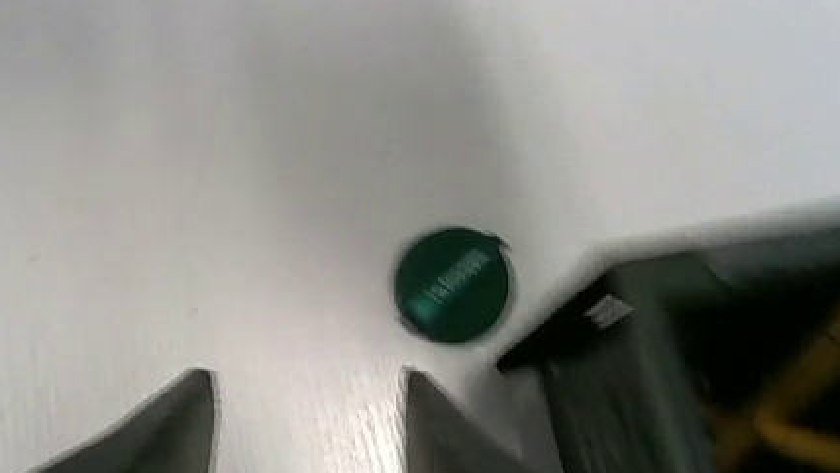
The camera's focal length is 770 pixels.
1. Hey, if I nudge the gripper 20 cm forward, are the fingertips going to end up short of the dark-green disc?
no
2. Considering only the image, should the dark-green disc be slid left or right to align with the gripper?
left
